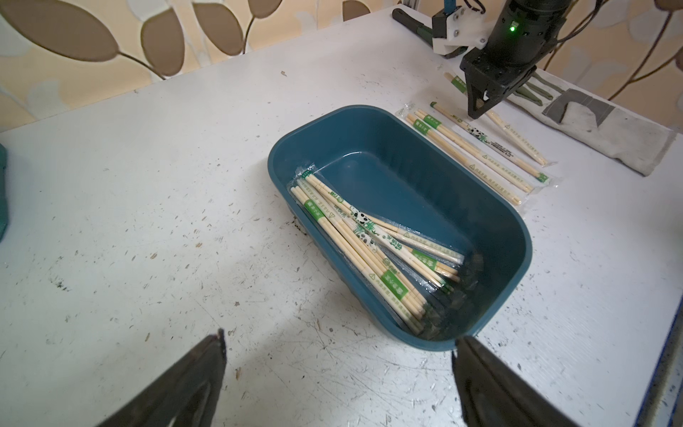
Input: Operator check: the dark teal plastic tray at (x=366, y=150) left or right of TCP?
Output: Right.
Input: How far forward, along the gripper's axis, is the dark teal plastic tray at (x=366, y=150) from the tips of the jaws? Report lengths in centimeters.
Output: 27.5 centimeters.
